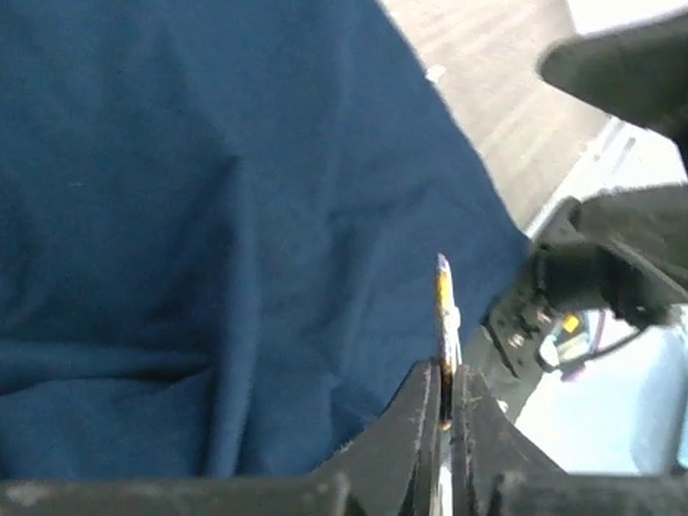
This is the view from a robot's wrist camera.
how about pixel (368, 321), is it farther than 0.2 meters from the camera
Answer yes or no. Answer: Yes
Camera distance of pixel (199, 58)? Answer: 34.0 centimeters
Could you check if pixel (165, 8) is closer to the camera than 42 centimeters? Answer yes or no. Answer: Yes
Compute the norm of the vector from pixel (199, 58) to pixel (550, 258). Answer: 32.3 centimeters
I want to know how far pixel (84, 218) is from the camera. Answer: 29.1 centimeters
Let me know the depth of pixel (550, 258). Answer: 52.4 centimeters
